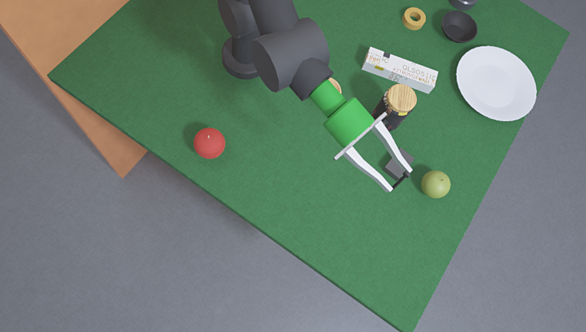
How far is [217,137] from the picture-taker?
962 mm

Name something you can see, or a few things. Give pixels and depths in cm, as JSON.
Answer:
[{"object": "jar", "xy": [395, 106], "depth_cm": 98.3}, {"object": "block", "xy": [394, 168], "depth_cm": 103.8}, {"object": "bowl", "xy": [459, 27], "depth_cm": 123.1}, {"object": "box", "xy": [399, 70], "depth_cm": 111.5}]

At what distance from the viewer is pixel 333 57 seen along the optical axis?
1.15 meters

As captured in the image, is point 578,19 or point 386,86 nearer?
point 386,86

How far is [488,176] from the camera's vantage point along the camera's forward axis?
1092 mm

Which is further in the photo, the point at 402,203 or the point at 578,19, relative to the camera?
the point at 578,19

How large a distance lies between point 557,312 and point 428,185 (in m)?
1.28

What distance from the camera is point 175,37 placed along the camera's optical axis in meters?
1.10

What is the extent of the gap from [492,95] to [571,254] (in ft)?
3.88

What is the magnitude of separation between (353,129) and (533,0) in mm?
2285

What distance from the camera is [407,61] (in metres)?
1.13

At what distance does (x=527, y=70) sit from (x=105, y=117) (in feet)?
3.65

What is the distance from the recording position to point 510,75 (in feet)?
3.93

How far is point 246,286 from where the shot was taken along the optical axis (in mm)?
1690

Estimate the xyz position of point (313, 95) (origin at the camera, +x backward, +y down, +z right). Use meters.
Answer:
(-0.696, -0.113, 0.033)

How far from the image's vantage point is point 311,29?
67.9 centimetres

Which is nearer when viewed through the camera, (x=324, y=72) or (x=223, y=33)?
(x=324, y=72)

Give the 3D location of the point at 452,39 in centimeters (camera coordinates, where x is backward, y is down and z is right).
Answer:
(-117.8, -34.6, 43.4)
